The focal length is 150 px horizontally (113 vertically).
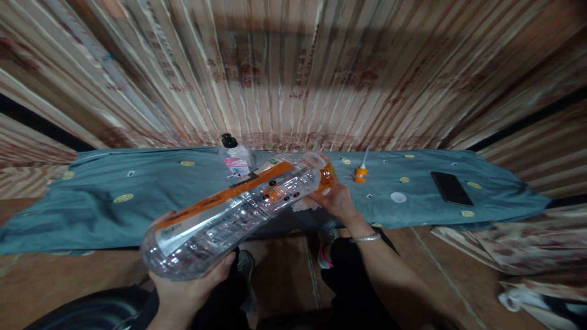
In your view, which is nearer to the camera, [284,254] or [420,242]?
[284,254]

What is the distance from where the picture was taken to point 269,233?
1.172 ft

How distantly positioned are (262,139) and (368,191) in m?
0.827

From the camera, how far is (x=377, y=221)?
405 millimetres

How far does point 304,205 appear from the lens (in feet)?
1.338

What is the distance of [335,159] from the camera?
553 mm

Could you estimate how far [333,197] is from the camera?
298mm

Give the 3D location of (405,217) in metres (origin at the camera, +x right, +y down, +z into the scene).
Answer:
(0.332, 0.184, 0.419)

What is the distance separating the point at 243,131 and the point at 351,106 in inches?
27.23

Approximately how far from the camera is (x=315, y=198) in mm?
316

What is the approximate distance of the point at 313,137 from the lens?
1.077 m

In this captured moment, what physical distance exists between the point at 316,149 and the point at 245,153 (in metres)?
0.830

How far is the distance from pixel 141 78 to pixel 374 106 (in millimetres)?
1169

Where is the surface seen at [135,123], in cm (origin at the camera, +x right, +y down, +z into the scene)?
(-87.4, -34.0, 84.1)

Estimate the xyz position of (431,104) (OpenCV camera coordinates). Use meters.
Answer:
(0.865, -0.517, 0.894)

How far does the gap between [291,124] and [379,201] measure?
30.24 inches

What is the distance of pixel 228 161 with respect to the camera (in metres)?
0.363

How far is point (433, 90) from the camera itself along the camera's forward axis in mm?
826

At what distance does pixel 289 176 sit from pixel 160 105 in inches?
39.47
